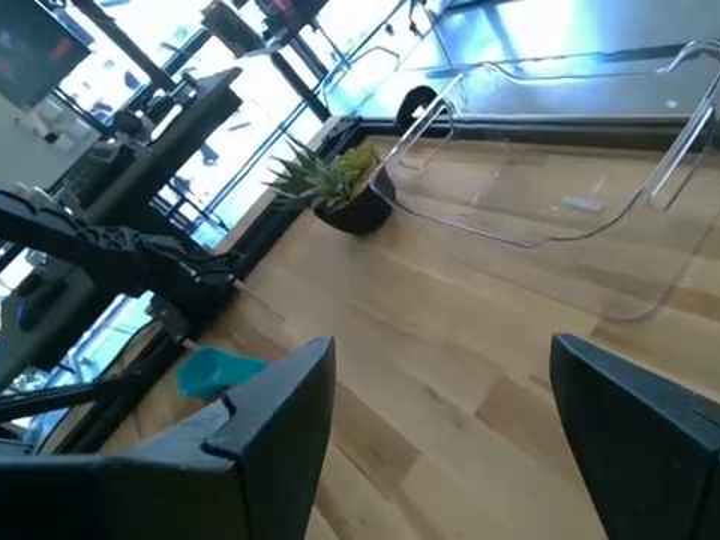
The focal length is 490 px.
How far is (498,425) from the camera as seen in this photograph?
0.340 meters

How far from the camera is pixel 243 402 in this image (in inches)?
2.86

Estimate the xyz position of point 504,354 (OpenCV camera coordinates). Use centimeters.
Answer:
(11.4, 6.6, 37.2)

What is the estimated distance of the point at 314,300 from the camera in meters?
0.589

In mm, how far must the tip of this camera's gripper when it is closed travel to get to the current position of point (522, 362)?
276

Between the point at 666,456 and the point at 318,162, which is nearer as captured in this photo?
the point at 666,456

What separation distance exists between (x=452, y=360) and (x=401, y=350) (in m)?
0.059

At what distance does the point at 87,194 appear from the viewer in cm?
109.6

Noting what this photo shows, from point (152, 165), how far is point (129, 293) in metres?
0.484

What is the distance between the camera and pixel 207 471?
0.052 m

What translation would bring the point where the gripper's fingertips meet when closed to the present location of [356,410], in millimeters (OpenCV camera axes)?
(-23, 107, 329)

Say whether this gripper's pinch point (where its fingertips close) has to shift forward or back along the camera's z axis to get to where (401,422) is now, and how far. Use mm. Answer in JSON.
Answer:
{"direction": "forward", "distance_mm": 289}

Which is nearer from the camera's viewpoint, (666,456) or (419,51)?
(666,456)

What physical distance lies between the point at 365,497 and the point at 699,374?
0.251m

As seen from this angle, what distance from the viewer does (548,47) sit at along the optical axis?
238.1 centimetres

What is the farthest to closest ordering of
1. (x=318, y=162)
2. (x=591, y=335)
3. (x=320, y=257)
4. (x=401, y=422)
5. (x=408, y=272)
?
(x=320, y=257) → (x=318, y=162) → (x=408, y=272) → (x=401, y=422) → (x=591, y=335)

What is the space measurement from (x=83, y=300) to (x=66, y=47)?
0.518 meters

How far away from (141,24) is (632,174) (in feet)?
11.097

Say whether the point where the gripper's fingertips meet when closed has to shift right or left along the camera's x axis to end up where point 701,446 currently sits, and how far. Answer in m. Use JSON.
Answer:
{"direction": "right", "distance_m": 0.023}

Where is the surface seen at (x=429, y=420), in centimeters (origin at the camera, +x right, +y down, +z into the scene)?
(5.6, 11.9, 38.0)

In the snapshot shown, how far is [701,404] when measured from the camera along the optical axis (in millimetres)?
68

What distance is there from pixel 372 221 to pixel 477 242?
0.515 ft

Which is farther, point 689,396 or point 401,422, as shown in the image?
point 401,422

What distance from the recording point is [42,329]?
1027 millimetres

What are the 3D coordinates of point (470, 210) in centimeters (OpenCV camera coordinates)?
(11.8, -6.3, 50.7)

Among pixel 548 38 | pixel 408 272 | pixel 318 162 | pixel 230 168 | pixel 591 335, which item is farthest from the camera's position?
pixel 230 168

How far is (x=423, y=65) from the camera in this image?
3252mm
